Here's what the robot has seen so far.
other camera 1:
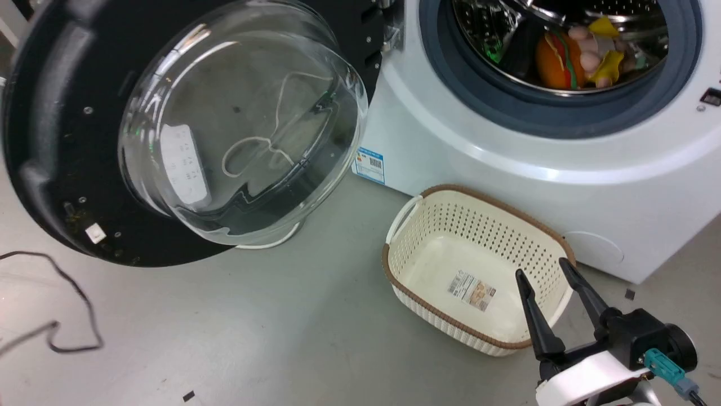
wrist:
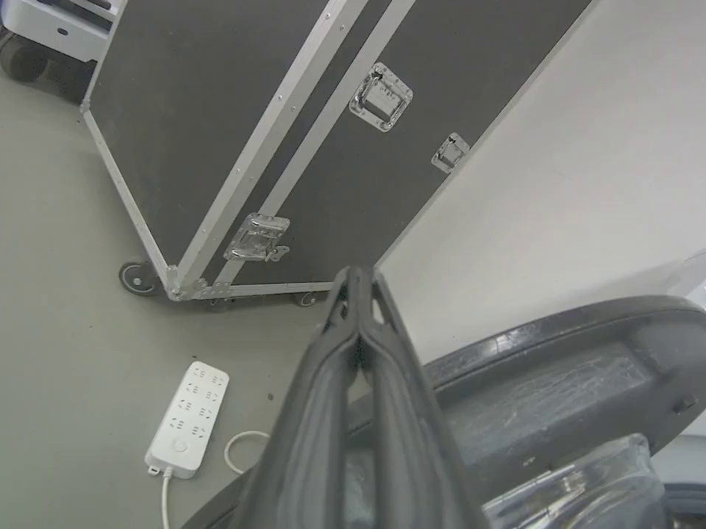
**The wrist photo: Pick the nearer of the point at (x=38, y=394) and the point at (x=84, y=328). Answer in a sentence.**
The closer one is the point at (x=38, y=394).

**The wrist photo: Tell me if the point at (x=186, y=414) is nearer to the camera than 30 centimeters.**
no

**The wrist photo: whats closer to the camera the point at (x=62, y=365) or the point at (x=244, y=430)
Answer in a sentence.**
It's the point at (x=62, y=365).

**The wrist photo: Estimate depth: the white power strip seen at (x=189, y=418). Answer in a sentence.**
The white power strip seen at (x=189, y=418) sits about 74 centimeters away.

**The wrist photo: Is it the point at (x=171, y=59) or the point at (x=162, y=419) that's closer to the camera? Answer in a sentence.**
Pretty sure it's the point at (x=162, y=419).

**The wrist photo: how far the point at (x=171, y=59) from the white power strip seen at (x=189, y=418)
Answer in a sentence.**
I get 86 centimeters.

